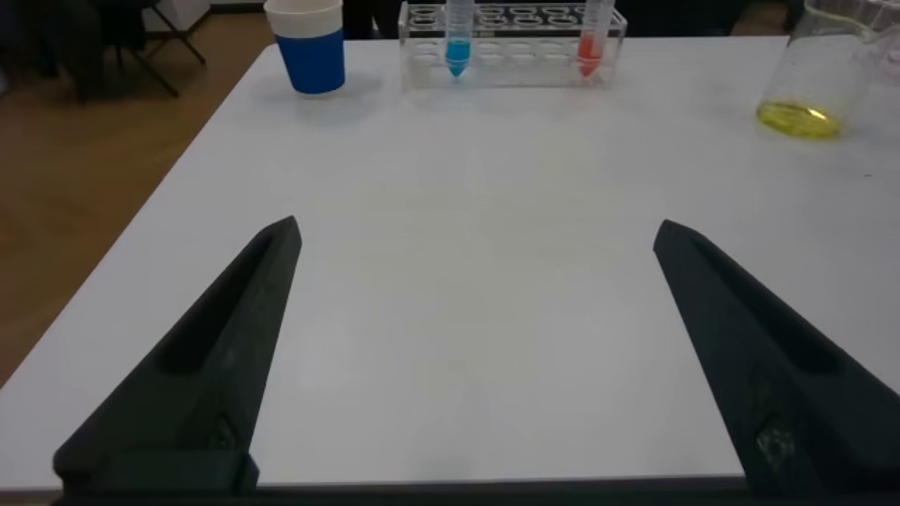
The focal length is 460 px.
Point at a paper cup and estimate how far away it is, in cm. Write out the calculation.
Location: (304, 20)
Endpoints: (280, 48), (342, 45)
Apparent size = √((342 - 280)² + (48 - 45)²) = 62 px
Real size ≈ 6.2 cm
Distance = focal length × real size / apparent size = 460 × 6.2 / 62 = 46.0 cm
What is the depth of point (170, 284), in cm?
30.4
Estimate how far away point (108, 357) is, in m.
0.264
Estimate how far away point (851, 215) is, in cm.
35.0
